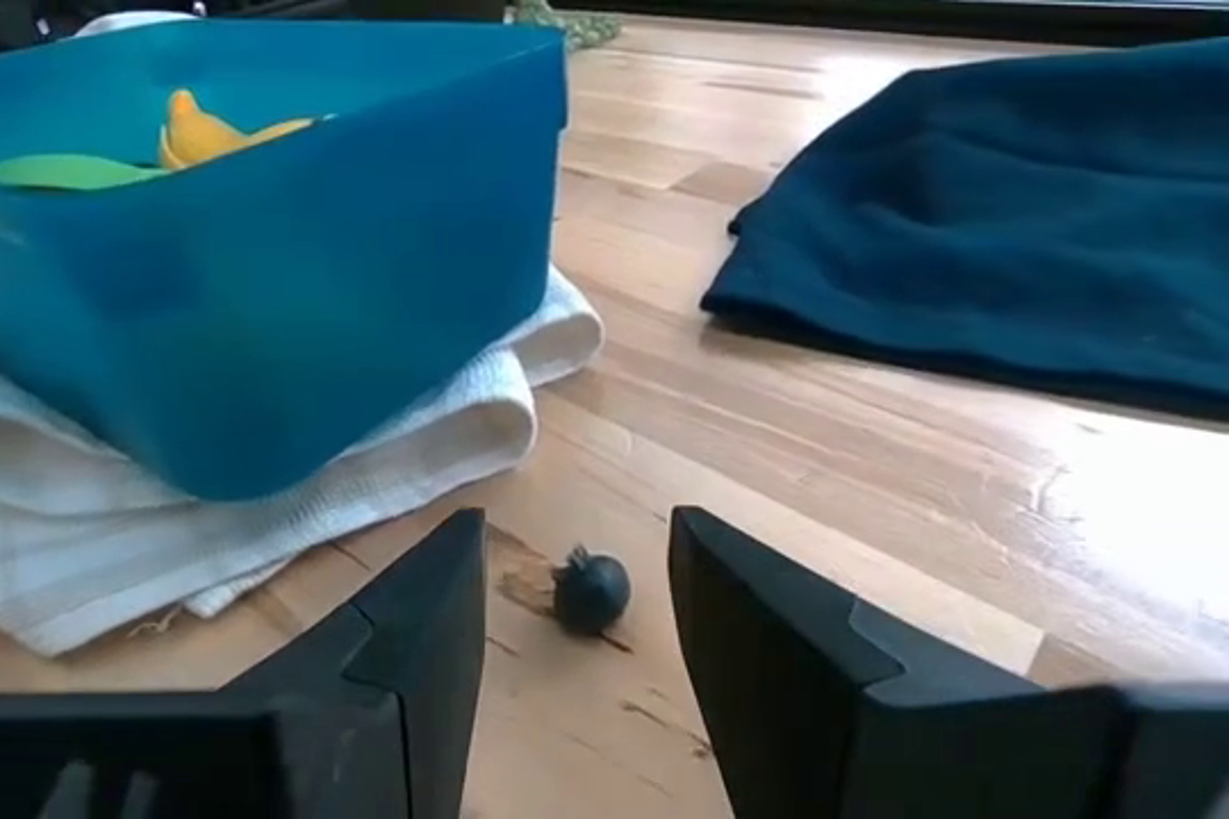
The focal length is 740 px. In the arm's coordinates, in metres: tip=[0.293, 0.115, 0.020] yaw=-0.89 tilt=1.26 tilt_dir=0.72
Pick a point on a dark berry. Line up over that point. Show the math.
Dark berry: pixel (590, 578)
Going straight down, the gripper lands at: (603, 687)
Gap right in the picture ≈ -0.001 m
Gap up in the picture ≈ 0.016 m
Picture right, in the arm's axes = (cos(yaw), sin(yaw)) = (cos(-0.89), sin(-0.89)) = (0.629, -0.777)
Picture up, in the arm's axes = (-sin(yaw), cos(yaw)) = (0.777, 0.629)
Move = gap right · picture right + gap up · picture up = -0.001 · (0.629, -0.777) + 0.016 · (0.777, 0.629) = (0.012, 0.011) m
Target = tip + move = (0.293, 0.115) + (0.012, 0.011) = (0.305, 0.126) m
Length of the move = √(0.012² + 0.011²) = 0.016 m
Lined up to begin with (within 0.02 m)? 0.016 < 0.02, so yes
